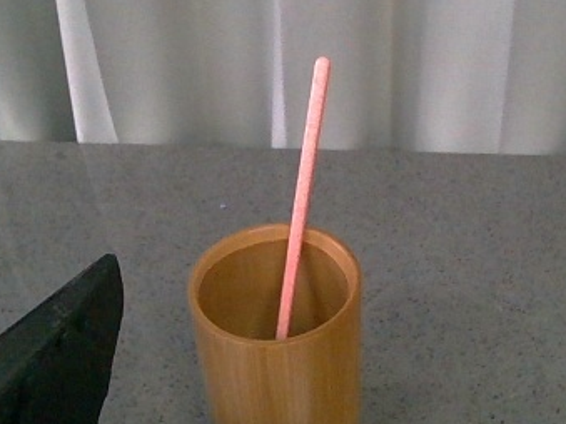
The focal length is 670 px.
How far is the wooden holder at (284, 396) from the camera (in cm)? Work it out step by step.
Actual span: about 7.4 cm
Edges: (202, 367), (358, 367)
Apparent span = 358 - 202 = 156 px
Distance from the camera = focal length * actual span / apparent span = 670 * 7.4 / 156 = 31.8 cm
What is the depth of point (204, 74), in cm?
66.4
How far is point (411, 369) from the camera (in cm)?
42.9
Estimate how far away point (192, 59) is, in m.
0.65
